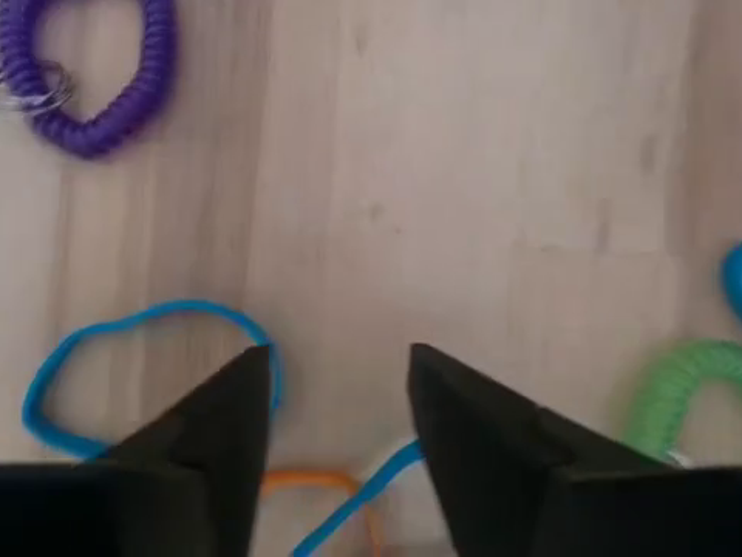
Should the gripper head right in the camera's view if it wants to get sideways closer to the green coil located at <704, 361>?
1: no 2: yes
2: yes

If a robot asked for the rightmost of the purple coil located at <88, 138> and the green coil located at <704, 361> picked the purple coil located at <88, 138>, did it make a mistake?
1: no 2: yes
2: yes

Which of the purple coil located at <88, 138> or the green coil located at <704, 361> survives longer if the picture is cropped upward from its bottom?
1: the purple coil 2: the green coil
1: the purple coil

